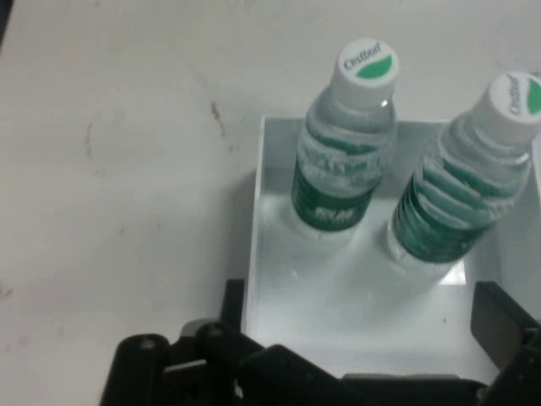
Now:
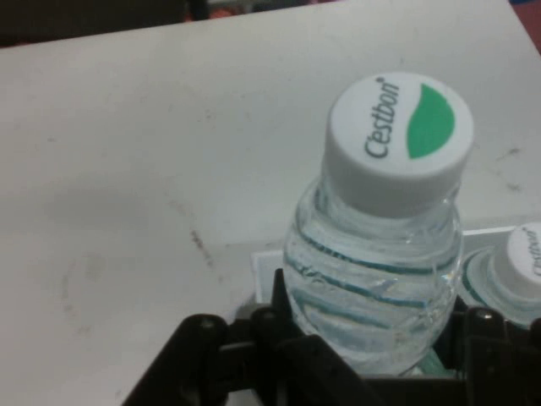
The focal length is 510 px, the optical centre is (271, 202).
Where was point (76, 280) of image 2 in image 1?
[99, 129]
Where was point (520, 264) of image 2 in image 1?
[498, 103]
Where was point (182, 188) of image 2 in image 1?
[207, 62]
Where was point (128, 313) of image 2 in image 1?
[143, 164]
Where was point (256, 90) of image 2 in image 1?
out of view
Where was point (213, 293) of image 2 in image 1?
[222, 159]
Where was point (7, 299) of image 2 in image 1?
[35, 136]
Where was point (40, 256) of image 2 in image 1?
[69, 104]
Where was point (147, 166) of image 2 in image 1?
[178, 38]
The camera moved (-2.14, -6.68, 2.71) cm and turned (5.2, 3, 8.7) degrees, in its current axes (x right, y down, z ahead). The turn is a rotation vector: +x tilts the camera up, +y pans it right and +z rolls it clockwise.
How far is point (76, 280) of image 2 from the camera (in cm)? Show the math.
Same point in image 1: (99, 129)
Lens distortion: small
Without the rotation = (99, 129) rotated by (-5.2, -3, -8.7) degrees = (64, 204)
Disparity in y = 204 - 280 = -76 px
Pixels from centre = 204 - 202 = 2 px
Depth = (focal length × move down - pixels from centre × move ahead) / disparity = (510 × (-6.68) - 2 × 2.71) / (-76) = (-3406.8 - 5.42) / (-76) = -3412.22 / (-76) = 44.9 cm
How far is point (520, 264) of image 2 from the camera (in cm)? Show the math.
Same point in image 1: (498, 103)
Lens distortion: small
Without the rotation = (498, 103) rotated by (-5.2, -3, -8.7) degrees = (450, 122)
Disparity in y = 122 - 264 = -142 px
Pixels from centre = 122 - 202 = -80 px
Depth = (focal length × move down - pixels from centre × move ahead) / disparity = (510 × (-6.68) - (-80) × 2.71) / (-142) = (-3406.8 - (-216.8)) / (-142) = -3190 / (-142) = 22.5 cm
